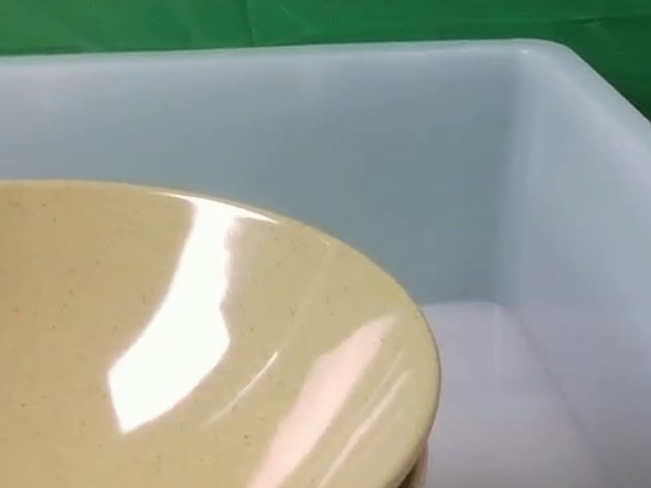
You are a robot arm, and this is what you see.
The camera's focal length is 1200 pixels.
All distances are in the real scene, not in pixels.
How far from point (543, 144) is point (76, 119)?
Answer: 24.8 cm
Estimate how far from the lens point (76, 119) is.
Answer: 65.4 cm
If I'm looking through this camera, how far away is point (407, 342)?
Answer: 34.5 cm
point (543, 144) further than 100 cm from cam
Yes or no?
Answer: no
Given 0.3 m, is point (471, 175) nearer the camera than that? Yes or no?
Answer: no
